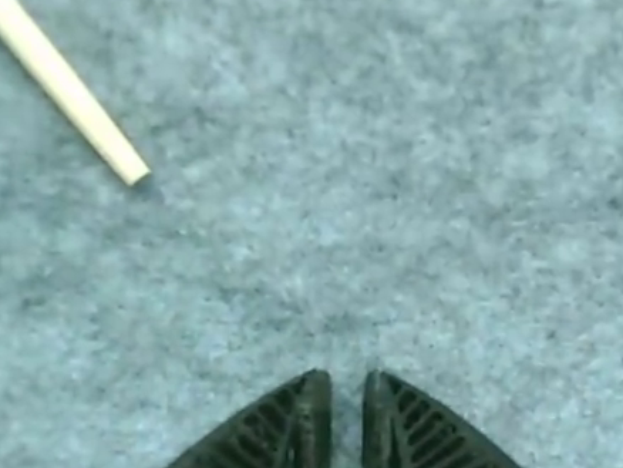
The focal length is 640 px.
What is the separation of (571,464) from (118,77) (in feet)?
0.362

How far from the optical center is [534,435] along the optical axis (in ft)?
0.395

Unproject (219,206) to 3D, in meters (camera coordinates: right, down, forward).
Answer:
(-0.016, -0.005, 0.116)

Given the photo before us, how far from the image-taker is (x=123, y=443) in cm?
11.8

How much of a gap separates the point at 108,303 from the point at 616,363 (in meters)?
0.096

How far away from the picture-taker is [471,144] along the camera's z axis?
0.116 metres

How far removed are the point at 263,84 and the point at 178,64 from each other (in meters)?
0.015

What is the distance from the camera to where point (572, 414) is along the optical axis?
0.395ft

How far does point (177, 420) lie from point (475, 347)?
0.186ft

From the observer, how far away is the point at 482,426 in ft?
0.394

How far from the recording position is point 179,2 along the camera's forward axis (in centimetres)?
11.4

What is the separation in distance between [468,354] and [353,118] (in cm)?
4.9

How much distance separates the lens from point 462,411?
120 millimetres

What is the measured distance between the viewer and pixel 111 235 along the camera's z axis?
0.116 meters

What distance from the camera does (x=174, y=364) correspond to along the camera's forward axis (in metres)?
0.118

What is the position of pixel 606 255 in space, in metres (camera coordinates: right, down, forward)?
(0.056, 0.004, 0.118)

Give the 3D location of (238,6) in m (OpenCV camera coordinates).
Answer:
(-0.012, -0.039, 0.114)
